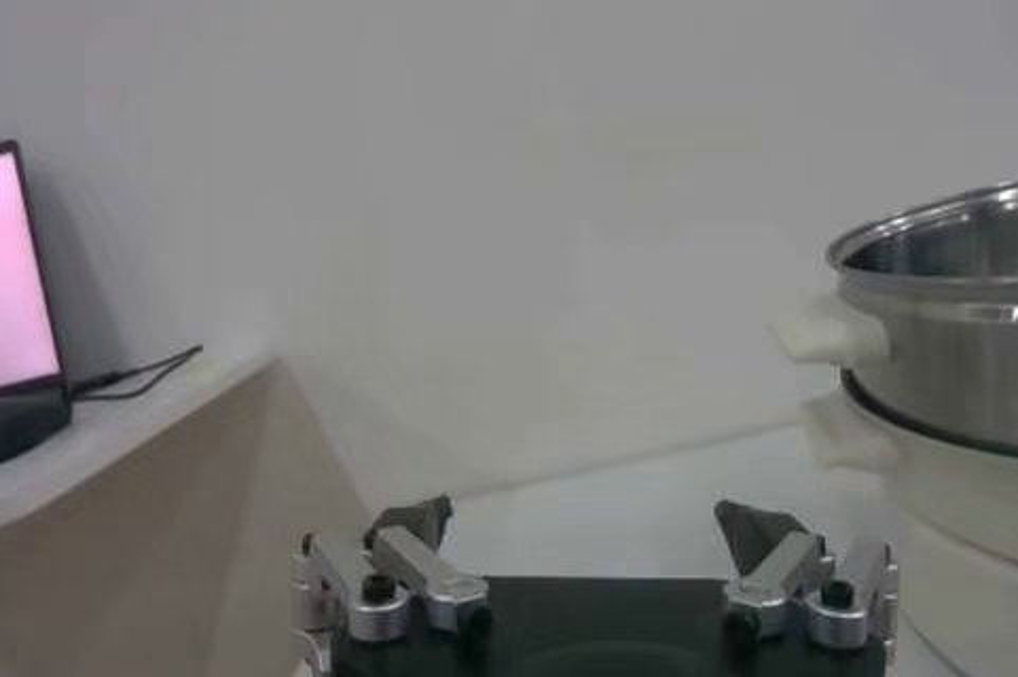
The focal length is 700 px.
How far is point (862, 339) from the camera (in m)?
0.33
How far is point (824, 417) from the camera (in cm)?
38.5
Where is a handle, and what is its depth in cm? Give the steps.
Location: (834, 335)
Edges: (775, 331), (885, 331)
Apparent span = 885 − 775 = 110 px
Real span ≈ 5.4 cm
Depth = focal length × real span / apparent span = 700 × 5.4 / 110 = 34.4 cm
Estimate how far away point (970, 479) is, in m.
0.30
